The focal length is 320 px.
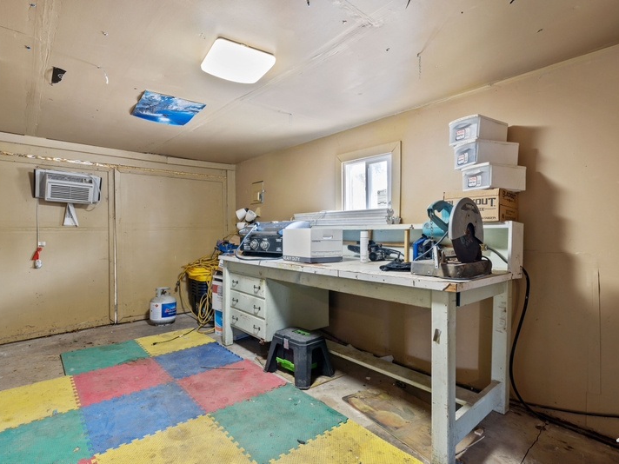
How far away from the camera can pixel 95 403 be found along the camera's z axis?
7.07ft

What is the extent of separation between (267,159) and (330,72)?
2340mm

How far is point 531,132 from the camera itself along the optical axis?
2054mm

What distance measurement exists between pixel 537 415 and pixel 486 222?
1.27 meters

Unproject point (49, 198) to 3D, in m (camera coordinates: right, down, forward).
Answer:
(-2.88, -0.37, 3.45)

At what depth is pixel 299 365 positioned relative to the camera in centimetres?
236

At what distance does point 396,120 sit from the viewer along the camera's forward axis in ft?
9.11

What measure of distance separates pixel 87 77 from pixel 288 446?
8.48ft

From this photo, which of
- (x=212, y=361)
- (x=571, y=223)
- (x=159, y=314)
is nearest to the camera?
(x=571, y=223)

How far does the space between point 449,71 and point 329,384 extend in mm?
2348

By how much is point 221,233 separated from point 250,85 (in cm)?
305

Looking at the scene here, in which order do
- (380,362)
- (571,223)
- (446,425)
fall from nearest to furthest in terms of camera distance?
(446,425)
(571,223)
(380,362)

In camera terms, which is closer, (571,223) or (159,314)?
(571,223)

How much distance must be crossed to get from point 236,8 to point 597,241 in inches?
89.8

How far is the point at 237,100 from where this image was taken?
8.16 ft

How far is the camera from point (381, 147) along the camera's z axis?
288 cm

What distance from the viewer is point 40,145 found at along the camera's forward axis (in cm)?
348

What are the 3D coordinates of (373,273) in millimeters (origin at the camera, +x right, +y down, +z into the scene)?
(357, 232, 1791)

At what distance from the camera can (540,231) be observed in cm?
204

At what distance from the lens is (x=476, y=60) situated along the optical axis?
1.90 metres

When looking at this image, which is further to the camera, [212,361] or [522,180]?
[212,361]

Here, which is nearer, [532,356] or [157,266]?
[532,356]

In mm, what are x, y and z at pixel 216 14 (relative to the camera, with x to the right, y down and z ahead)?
(-435, -1010, 1464)
